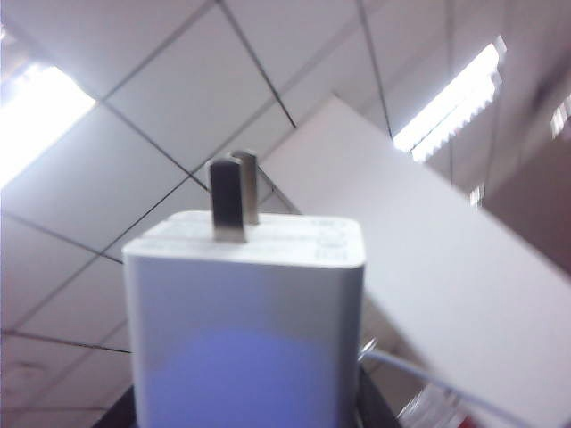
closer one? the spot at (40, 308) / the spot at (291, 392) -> the spot at (291, 392)
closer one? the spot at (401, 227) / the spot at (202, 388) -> the spot at (202, 388)
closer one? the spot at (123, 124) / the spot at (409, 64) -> the spot at (123, 124)
